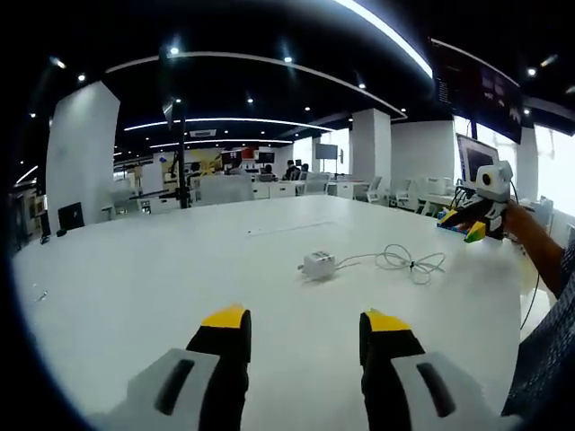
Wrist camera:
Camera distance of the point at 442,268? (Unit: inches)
about 11.4 in
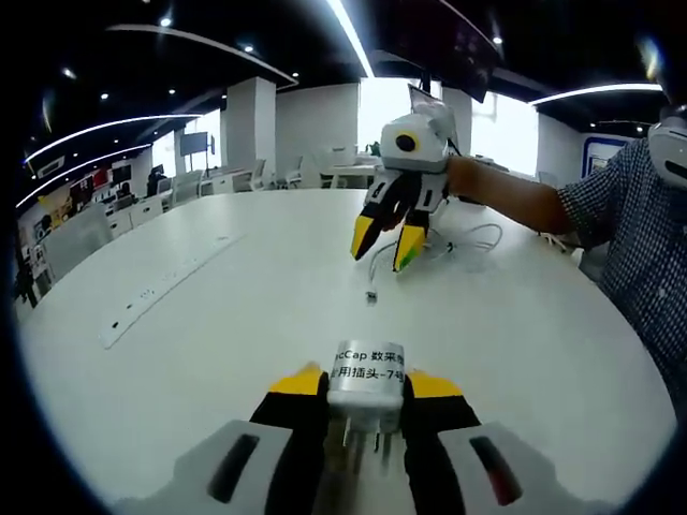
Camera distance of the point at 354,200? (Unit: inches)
about 23.4 in
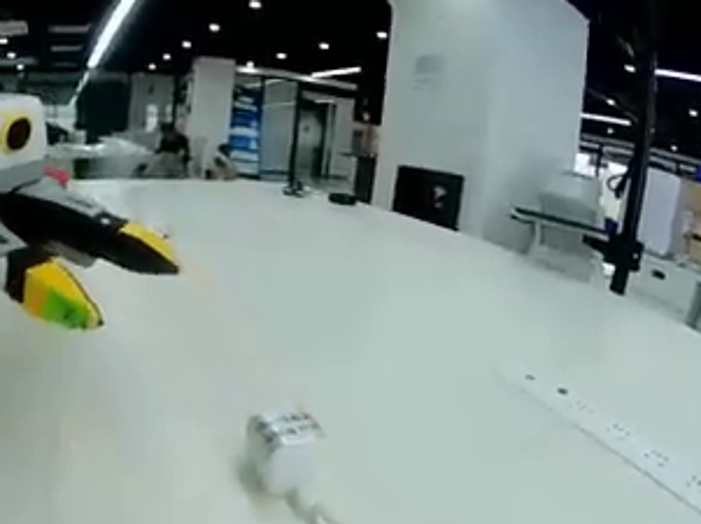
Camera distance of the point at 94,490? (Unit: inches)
about 8.1 in
